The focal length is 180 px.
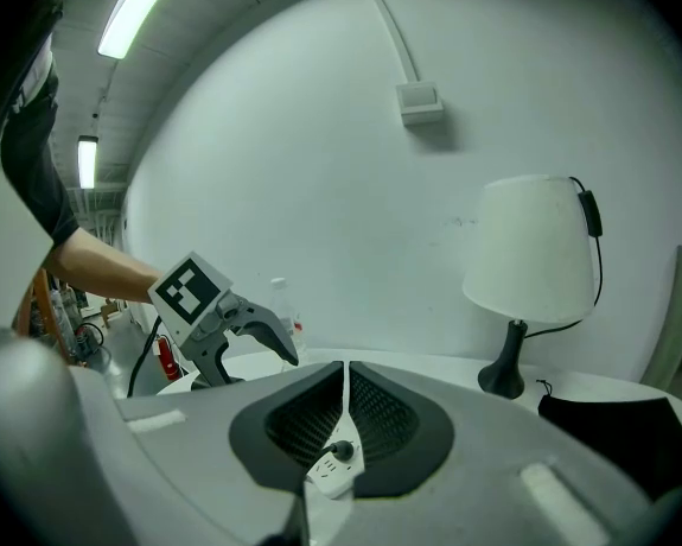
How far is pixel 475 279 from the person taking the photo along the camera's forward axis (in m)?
0.217

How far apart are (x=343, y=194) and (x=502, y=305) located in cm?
36.9

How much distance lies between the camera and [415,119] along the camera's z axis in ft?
0.932

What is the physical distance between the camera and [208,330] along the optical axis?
0.174 meters

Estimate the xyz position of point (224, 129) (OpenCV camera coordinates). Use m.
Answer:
(-0.445, -0.542, 0.509)

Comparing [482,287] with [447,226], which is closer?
[482,287]

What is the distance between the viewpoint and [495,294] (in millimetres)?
179

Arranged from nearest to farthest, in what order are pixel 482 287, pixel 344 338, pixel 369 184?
pixel 482 287, pixel 369 184, pixel 344 338

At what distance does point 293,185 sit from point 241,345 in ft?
2.119

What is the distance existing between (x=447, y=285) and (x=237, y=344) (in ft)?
2.602

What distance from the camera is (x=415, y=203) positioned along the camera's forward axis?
1.116 ft

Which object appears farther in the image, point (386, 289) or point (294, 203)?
point (294, 203)

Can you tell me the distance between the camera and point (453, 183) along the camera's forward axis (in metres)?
0.301

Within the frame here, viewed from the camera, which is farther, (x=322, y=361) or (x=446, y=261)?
(x=322, y=361)

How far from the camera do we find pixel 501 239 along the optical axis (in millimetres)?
175

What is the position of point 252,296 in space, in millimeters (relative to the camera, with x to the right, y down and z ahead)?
(-308, 79, 585)

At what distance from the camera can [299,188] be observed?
0.435 meters

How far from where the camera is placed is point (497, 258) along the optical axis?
180 millimetres

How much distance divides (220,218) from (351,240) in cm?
52.0

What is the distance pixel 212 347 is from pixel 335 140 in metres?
0.470

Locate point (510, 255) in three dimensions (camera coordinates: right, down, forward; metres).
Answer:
(0.202, -0.021, 0.164)

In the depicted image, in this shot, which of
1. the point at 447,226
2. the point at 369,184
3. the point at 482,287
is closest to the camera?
the point at 482,287

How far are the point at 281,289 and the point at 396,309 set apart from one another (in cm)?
26.0
